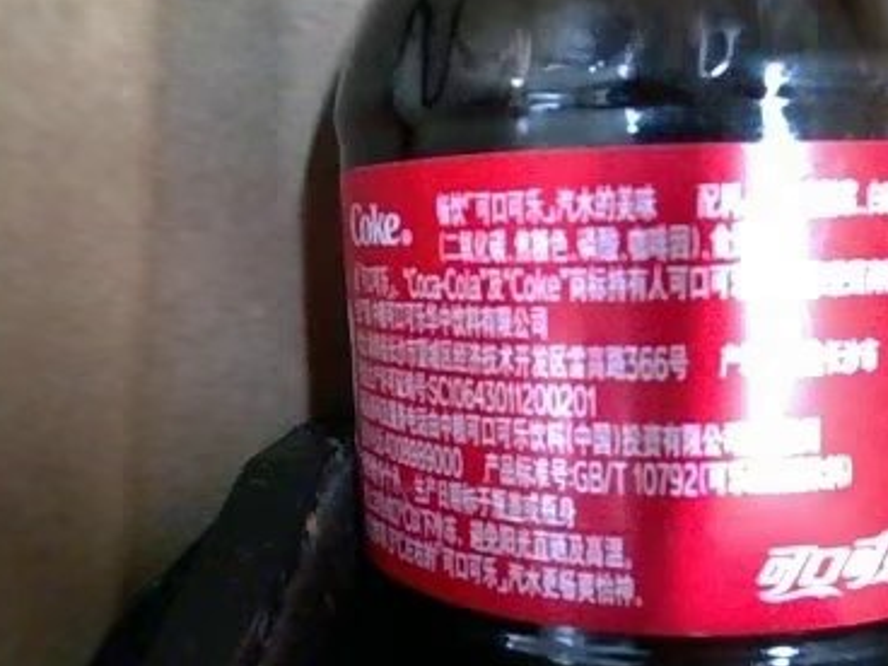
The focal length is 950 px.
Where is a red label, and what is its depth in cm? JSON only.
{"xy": [686, 387], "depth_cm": 6.1}
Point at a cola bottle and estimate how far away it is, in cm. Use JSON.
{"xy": [691, 97], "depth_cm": 6.1}
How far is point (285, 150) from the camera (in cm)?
8.2
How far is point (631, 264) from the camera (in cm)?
6.1
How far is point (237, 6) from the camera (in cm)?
7.7
